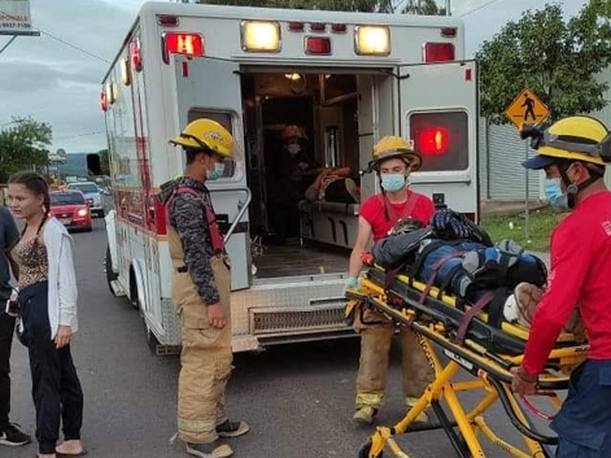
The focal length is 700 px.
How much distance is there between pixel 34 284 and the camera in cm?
424

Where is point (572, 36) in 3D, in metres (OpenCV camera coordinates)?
(6.30, -4.53, 16.11)

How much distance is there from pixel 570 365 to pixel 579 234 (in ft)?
1.73

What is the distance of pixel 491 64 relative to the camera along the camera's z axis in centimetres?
1709

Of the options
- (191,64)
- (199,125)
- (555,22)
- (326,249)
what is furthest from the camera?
(555,22)

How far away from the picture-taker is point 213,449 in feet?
14.2

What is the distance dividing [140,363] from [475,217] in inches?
132

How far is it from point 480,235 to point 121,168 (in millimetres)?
5009

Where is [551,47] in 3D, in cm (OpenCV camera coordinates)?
(582, -430, 1619)

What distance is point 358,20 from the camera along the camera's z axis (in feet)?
19.0

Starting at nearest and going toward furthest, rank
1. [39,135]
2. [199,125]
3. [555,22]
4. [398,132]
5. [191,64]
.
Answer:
[199,125], [191,64], [398,132], [555,22], [39,135]

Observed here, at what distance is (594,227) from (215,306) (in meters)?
2.39

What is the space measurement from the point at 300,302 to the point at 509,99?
12581 millimetres

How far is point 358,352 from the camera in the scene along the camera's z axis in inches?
255

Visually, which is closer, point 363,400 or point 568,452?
point 568,452

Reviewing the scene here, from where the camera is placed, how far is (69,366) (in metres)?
4.43

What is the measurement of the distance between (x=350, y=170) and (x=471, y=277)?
16.8 feet

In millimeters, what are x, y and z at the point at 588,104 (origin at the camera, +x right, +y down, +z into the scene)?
(6675, -2948, 16088)

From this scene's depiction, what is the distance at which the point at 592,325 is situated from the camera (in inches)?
93.1

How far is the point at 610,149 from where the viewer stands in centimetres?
241

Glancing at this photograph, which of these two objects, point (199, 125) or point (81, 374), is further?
point (81, 374)

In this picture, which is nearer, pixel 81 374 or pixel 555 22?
pixel 81 374

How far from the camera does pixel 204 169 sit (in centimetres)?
419
